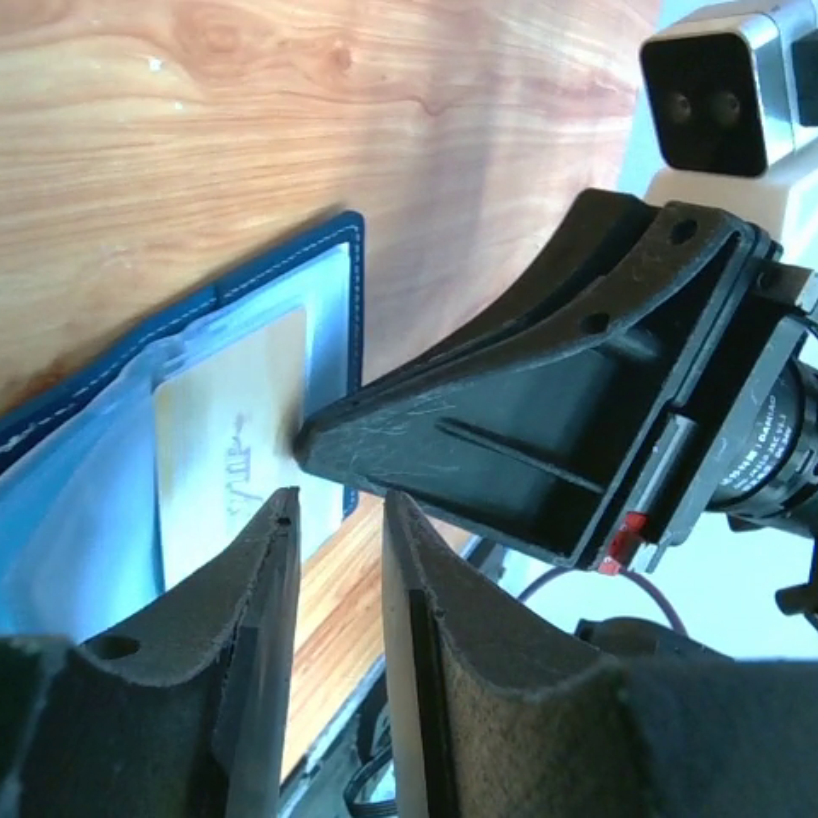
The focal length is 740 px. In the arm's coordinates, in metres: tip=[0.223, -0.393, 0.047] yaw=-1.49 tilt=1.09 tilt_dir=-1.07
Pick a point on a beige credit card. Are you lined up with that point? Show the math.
Beige credit card: pixel (229, 404)
Going straight down, the gripper lands at: (212, 457)
Gap right in the image: about 0.008 m
Gap up in the image: about 0.009 m
Image right, in the arm's axes = (cos(yaw), sin(yaw)) = (cos(-1.49), sin(-1.49)) = (0.081, -0.997)
Image up, in the arm's axes = (-sin(yaw), cos(yaw)) = (0.997, 0.081)
Move = gap right * image right + gap up * image up = 0.008 * (0.081, -0.997) + 0.009 * (0.997, 0.081) = (0.010, -0.007) m
Goal = tip + move = (0.223, -0.393) + (0.010, -0.007) = (0.233, -0.400) m
Length of the move = sqrt(0.010^2 + (-0.007)^2) = 0.012 m
Lined up (within 0.02 m)? 0.012 < 0.02, so yes
